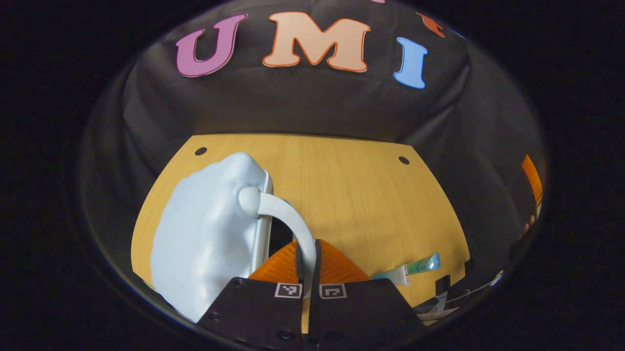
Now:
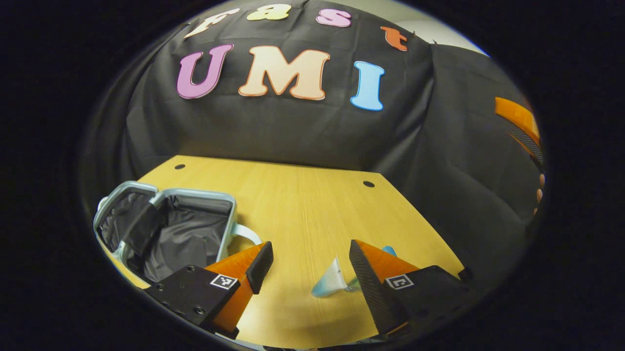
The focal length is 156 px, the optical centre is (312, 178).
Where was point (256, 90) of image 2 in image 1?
[285, 60]
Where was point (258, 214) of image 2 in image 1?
[312, 204]
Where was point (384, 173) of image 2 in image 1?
[414, 146]
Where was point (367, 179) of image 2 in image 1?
[401, 153]
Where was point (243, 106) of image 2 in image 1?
[270, 78]
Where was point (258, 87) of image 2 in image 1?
[287, 57]
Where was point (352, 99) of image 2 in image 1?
[395, 75]
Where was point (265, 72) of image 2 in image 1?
[295, 40]
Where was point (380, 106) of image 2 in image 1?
[422, 85]
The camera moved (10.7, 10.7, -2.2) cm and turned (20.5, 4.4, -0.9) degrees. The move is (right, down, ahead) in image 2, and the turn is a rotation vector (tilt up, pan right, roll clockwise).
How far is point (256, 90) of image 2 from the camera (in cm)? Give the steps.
Same point in image 1: (285, 60)
Lens distortion: too large to triangulate
Depth ≈ 49.0 cm
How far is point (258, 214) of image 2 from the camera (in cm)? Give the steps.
Same point in image 1: (312, 204)
Lens distortion: too large to triangulate
Depth ≈ 37.3 cm
